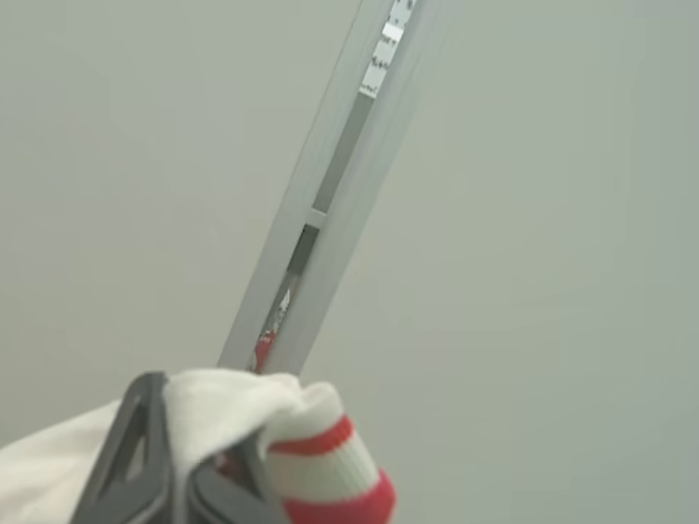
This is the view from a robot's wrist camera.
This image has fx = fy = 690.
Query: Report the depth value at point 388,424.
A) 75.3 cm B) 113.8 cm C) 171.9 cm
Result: A
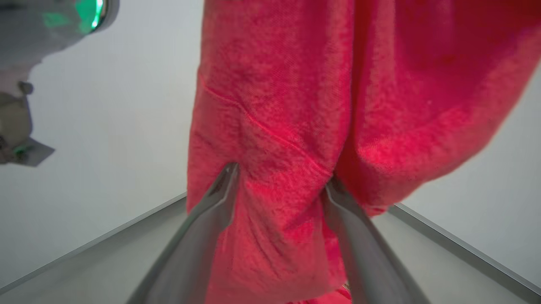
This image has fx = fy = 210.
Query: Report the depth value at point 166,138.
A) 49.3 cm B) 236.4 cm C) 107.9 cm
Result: A
